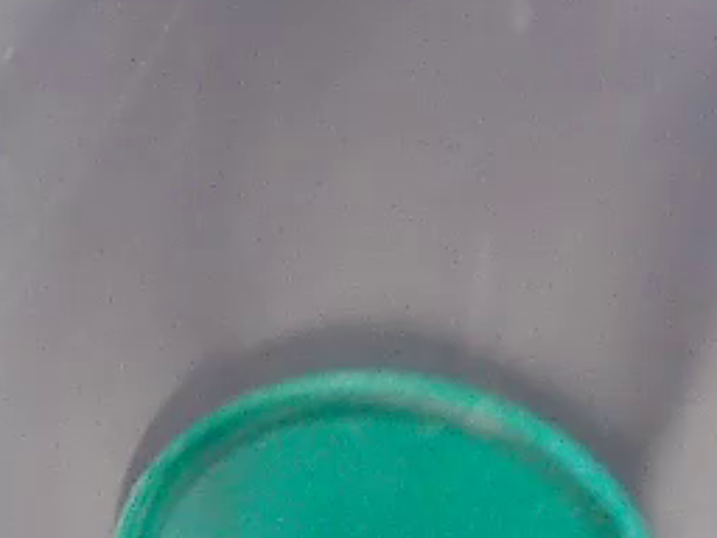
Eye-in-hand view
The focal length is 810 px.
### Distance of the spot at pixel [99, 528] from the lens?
By my estimate, the spot at pixel [99, 528] is 11.4 cm from the camera.

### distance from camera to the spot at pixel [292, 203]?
The distance from the camera to the spot at pixel [292, 203] comes out to 11.3 cm.

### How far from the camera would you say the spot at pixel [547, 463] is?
By my estimate, the spot at pixel [547, 463] is 10.3 cm from the camera.

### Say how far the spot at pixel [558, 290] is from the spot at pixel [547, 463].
The distance of the spot at pixel [558, 290] from the spot at pixel [547, 463] is about 2.4 cm.

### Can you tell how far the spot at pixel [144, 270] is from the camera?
The spot at pixel [144, 270] has a depth from the camera of 11.6 cm.

